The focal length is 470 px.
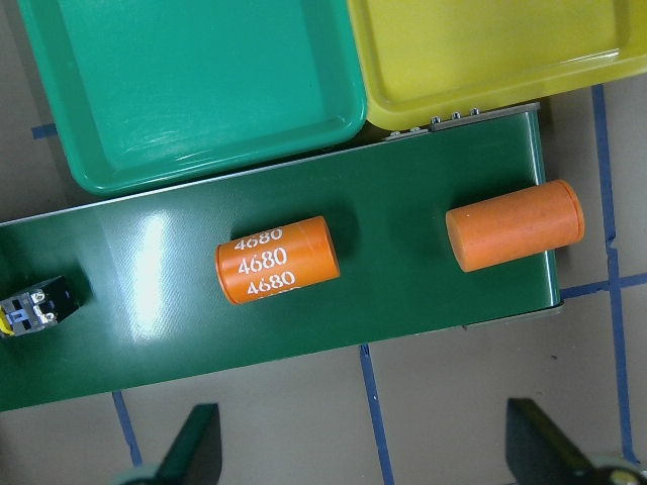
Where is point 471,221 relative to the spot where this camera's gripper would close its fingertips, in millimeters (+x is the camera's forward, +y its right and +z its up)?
(170, 89, 72)

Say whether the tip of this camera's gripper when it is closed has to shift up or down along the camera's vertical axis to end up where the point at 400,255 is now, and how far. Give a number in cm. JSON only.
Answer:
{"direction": "up", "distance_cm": 4.8}

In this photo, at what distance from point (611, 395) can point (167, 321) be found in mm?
421

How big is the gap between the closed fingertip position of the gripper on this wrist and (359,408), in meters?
0.315

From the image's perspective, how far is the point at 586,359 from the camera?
44.6 centimetres

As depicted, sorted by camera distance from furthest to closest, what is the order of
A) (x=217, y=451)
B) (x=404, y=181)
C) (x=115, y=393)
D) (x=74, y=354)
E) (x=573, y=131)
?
(x=115, y=393) → (x=573, y=131) → (x=74, y=354) → (x=404, y=181) → (x=217, y=451)

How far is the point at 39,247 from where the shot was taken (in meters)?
0.362

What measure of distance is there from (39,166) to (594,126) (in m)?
0.490

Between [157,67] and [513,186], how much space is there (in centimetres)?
30.6

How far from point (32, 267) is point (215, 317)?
0.148 metres

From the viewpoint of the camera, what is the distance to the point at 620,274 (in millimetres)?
430

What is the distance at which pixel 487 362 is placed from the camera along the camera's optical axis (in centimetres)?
44.6

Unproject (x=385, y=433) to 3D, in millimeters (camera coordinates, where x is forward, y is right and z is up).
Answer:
(461, 56, -193)

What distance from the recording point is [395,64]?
0.395m

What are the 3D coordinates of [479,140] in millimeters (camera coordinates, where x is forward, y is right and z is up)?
(344, 111, 73)

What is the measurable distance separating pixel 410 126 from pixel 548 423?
289mm

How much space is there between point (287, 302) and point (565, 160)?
0.272 m

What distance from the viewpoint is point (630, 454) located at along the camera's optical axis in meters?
0.467

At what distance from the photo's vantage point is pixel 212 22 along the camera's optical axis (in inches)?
15.24

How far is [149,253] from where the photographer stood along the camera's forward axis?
362 millimetres

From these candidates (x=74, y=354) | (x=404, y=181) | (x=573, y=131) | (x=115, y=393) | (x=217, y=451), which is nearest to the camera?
(x=217, y=451)

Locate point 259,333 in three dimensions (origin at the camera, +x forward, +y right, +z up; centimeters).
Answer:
(37.1, -5.6, -7.5)

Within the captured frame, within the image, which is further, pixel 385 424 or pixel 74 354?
pixel 385 424

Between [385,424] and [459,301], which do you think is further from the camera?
[385,424]

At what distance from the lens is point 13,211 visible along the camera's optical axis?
425mm

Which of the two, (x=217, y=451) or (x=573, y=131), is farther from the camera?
(x=573, y=131)

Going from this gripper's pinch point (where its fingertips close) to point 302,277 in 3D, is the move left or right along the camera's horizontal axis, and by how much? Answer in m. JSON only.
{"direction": "left", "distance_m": 0.030}
